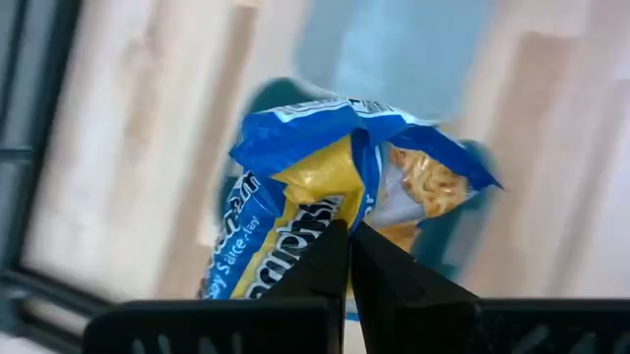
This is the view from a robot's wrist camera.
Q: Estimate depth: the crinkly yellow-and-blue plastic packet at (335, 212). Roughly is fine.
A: around 0.11 m
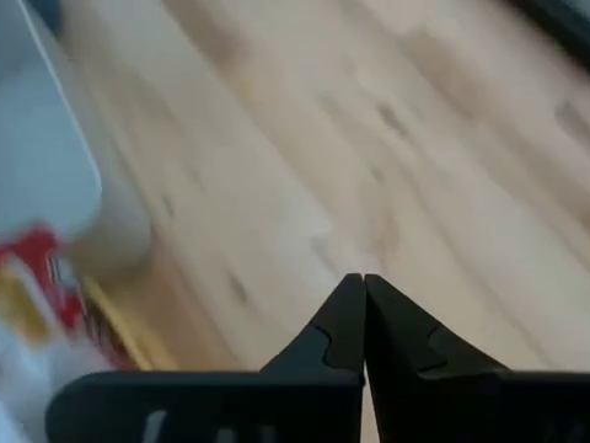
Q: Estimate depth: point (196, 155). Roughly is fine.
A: around 0.28 m
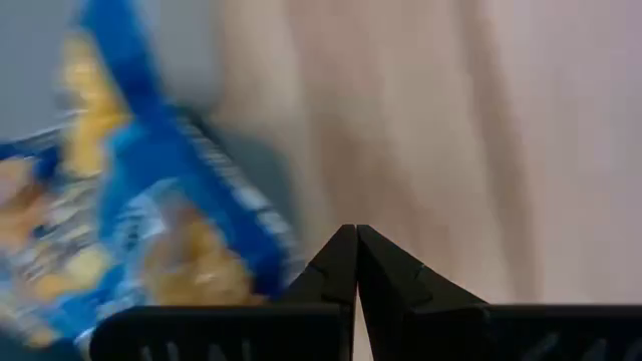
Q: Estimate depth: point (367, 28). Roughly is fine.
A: around 0.19 m
